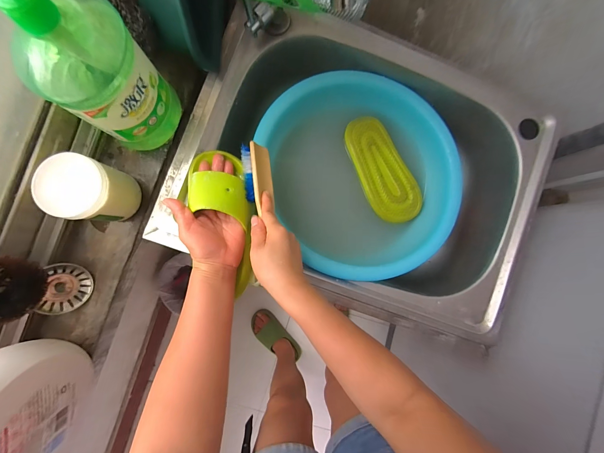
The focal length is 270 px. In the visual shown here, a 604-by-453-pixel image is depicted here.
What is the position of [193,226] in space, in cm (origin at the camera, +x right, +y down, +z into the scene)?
(-14.2, 0.0, 34.8)

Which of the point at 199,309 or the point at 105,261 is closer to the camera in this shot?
the point at 199,309

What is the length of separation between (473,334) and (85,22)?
66.4 cm

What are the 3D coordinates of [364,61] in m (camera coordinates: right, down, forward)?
(0.114, -0.301, 0.485)

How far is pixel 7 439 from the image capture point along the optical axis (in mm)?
283

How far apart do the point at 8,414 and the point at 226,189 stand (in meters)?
0.339

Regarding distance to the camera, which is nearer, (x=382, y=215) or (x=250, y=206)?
(x=250, y=206)

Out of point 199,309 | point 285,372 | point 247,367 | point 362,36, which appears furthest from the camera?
point 247,367

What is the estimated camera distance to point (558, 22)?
18.99 inches

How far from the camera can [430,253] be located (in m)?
0.456

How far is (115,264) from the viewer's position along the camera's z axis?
16.76 inches

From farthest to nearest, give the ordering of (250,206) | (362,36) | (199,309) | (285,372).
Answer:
(285,372)
(362,36)
(250,206)
(199,309)

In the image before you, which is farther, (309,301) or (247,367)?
(247,367)

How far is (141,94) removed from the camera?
1.088ft

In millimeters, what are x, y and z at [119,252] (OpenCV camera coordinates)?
(-294, 43, 430)

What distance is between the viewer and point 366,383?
0.309 m

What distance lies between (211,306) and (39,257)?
0.912 ft

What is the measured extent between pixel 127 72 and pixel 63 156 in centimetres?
13.5

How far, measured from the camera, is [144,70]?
1.069 feet

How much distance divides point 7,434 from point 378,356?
411 mm

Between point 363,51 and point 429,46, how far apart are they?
258 millimetres

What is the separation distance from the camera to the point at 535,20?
492 mm

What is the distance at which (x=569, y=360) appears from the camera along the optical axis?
441 mm
